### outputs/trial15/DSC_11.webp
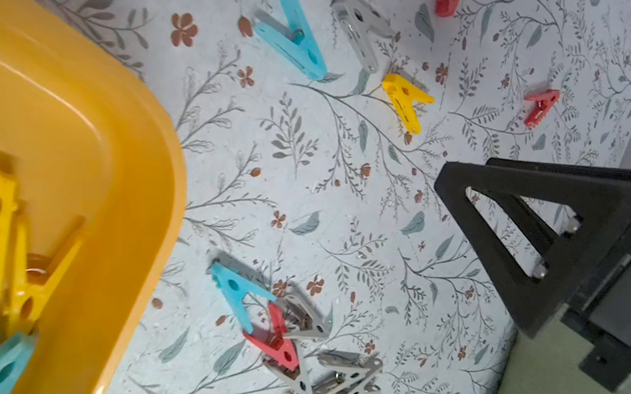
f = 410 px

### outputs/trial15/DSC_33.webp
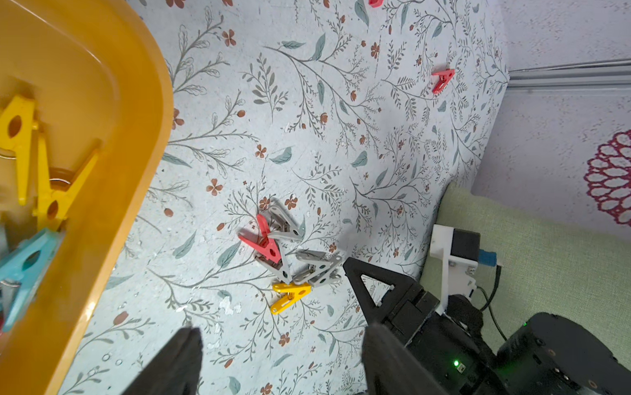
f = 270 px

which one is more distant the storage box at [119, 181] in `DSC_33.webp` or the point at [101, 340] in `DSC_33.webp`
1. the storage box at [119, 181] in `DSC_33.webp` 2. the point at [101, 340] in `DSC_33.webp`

2

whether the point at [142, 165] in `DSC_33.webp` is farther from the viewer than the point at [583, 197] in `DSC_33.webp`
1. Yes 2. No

2

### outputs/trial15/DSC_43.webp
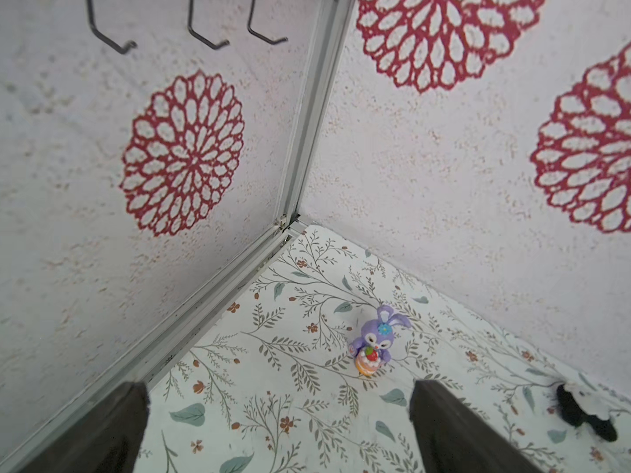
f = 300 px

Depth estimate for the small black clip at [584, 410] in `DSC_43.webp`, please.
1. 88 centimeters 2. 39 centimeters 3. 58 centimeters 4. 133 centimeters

2

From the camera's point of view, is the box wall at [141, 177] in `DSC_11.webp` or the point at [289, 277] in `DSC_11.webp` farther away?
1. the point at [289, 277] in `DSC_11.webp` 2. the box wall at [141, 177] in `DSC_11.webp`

1

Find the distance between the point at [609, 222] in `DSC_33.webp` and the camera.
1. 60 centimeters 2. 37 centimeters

1

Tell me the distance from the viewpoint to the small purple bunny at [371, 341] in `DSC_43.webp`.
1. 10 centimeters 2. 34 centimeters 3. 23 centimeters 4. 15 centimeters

2

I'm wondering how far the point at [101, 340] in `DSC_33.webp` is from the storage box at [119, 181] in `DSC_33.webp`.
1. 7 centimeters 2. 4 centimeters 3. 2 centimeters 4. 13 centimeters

4

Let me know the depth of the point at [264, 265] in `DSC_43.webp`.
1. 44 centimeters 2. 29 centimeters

1

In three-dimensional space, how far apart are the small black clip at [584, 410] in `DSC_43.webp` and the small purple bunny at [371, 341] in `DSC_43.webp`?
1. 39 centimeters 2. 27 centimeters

2

